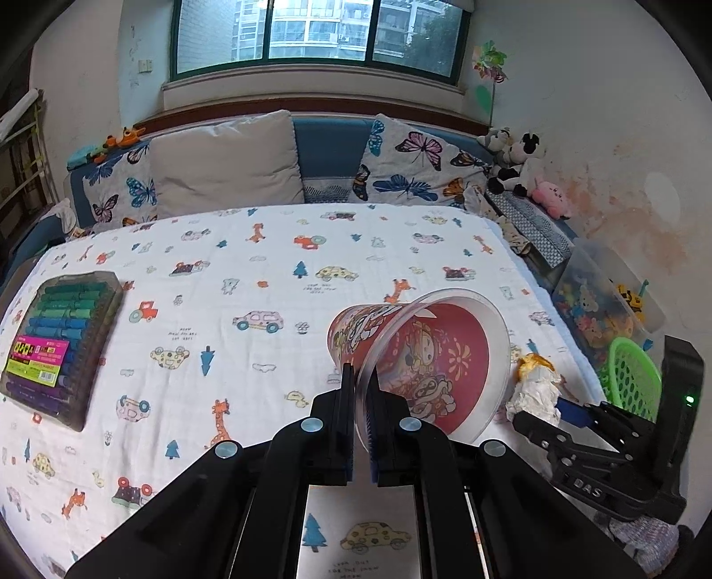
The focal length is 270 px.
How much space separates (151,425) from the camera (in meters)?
0.181

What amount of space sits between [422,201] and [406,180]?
10.8cm

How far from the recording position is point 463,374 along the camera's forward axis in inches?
5.35

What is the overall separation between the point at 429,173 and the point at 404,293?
892mm

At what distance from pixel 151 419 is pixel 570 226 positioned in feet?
4.766

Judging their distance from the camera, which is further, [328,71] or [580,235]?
[328,71]

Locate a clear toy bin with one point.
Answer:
(600, 303)

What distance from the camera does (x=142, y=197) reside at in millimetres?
796

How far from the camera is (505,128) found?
1.134 metres

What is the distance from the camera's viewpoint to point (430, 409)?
137 millimetres

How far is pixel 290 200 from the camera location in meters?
0.972

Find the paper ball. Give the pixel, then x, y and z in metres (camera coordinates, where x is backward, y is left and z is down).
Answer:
(534, 396), at (-0.185, -0.150, 0.078)

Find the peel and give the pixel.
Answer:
(531,363)

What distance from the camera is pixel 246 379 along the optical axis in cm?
23.0

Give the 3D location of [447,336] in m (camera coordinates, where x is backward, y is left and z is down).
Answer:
(-0.139, -0.049, 0.017)

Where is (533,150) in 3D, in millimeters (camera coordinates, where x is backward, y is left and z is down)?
(-907, -810, -696)

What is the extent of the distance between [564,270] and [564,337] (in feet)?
2.287

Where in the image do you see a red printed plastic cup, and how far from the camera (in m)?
(426, 356), 0.140 m

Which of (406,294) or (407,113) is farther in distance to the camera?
(407,113)

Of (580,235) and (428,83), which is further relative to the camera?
(428,83)

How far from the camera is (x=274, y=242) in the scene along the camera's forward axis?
371 millimetres
